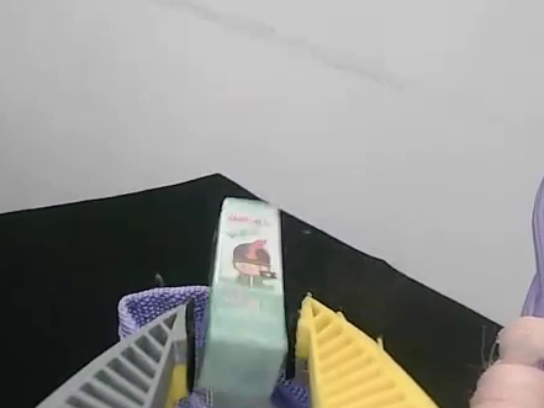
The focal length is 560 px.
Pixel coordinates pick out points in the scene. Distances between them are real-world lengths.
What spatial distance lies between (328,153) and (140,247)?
0.973ft

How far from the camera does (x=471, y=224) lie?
2.165 feet

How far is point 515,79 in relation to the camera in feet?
1.942

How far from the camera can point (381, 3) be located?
2.212 feet

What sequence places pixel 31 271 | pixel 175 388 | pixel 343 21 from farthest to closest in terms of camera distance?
pixel 343 21 → pixel 31 271 → pixel 175 388

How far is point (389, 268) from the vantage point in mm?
709

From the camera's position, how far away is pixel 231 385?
0.430 ft

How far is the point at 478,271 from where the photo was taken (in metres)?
0.659

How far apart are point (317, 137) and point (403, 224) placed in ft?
0.551

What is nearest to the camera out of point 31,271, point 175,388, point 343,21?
point 175,388

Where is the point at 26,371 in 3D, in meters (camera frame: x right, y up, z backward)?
(-0.176, -0.120, -0.394)

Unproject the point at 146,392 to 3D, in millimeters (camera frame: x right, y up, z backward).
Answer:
(-23, -35, -103)

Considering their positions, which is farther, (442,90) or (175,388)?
(442,90)

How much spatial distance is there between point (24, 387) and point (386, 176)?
487 millimetres

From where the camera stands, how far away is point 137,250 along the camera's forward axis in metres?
0.594

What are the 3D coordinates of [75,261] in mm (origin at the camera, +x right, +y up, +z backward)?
(-192, -57, -542)

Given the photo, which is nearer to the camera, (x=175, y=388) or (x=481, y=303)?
(x=175, y=388)

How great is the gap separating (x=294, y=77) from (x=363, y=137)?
0.439 ft

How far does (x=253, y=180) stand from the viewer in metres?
0.867

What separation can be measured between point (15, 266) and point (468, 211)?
1.603ft

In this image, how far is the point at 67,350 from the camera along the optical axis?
1.390 ft

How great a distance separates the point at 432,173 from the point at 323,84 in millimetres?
186

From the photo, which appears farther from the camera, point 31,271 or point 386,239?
point 386,239
